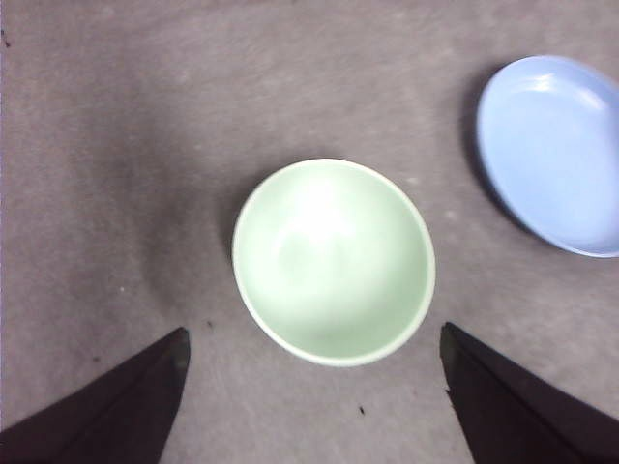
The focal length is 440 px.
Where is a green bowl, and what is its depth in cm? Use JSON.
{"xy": [334, 253], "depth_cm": 33.9}
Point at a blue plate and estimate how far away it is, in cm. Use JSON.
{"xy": [548, 110], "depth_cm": 43.7}
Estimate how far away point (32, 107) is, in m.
0.321
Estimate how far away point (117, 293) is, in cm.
30.0
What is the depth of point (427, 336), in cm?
34.7
